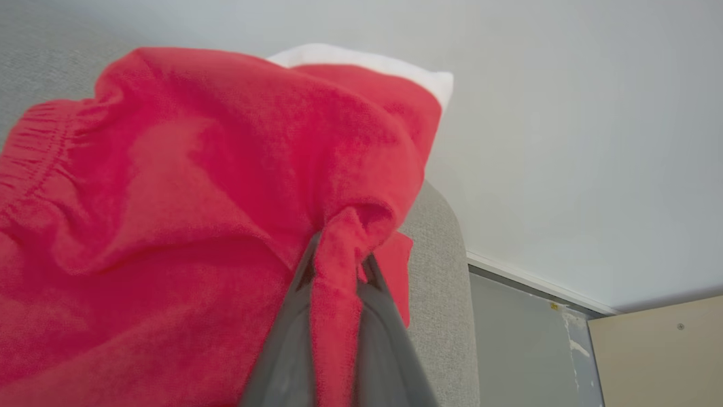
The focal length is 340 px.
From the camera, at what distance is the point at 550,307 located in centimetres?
80.0

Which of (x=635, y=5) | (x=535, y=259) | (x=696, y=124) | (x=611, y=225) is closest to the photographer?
(x=635, y=5)

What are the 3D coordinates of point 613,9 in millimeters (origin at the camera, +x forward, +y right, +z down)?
(306, 224, -173)

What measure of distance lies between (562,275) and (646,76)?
43.9 cm

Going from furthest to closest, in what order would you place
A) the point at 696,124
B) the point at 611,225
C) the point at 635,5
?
the point at 611,225
the point at 696,124
the point at 635,5

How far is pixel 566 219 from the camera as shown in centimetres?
53.2

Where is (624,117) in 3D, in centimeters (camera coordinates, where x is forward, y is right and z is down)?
(38.5, 29.8, -9.8)

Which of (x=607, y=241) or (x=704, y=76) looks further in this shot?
(x=607, y=241)

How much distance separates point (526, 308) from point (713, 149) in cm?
47.2

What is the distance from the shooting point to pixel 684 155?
41.1 cm

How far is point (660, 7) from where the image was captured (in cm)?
29.7

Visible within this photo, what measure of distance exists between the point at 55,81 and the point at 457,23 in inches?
12.94

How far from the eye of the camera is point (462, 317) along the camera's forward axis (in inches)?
11.17

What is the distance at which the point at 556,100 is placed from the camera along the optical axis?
1.254 feet

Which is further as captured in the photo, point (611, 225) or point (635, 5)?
point (611, 225)

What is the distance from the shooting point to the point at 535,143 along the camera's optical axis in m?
0.432

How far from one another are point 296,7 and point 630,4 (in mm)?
302

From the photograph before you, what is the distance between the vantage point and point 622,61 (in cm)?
33.9

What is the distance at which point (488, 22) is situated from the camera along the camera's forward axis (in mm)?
330

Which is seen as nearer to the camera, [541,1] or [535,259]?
[541,1]

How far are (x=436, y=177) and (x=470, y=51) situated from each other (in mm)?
185

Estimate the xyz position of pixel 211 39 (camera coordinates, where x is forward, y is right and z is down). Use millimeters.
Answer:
(367, -162, -178)

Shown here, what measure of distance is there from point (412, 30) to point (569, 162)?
27.2cm
